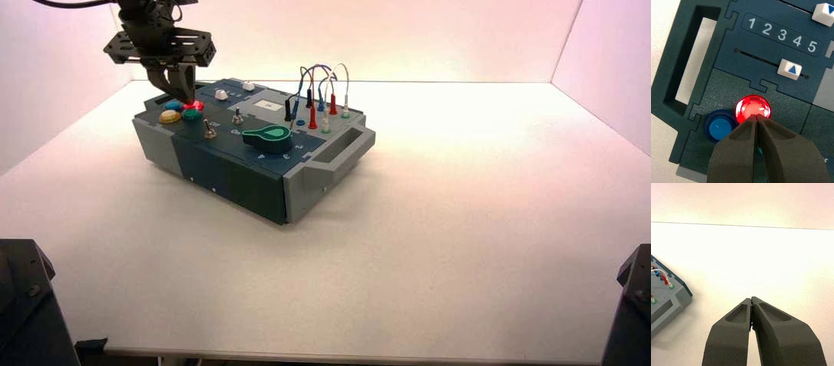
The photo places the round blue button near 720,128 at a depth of 15 cm.
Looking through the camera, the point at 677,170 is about 16 cm away.
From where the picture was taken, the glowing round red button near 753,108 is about 15 cm away.
